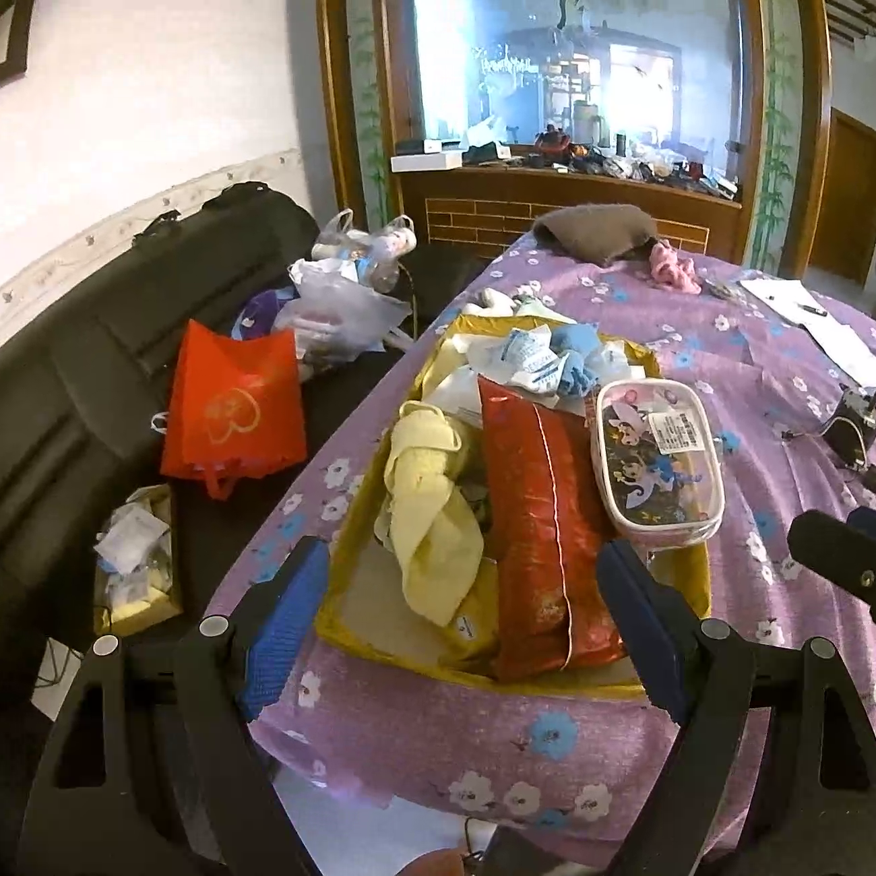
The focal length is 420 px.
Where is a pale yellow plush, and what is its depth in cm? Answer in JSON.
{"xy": [428, 527], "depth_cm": 19.7}
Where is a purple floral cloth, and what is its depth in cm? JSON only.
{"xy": [560, 767], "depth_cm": 15.1}
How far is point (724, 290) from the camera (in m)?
0.532
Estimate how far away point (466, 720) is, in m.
0.172
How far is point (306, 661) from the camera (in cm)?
19.3
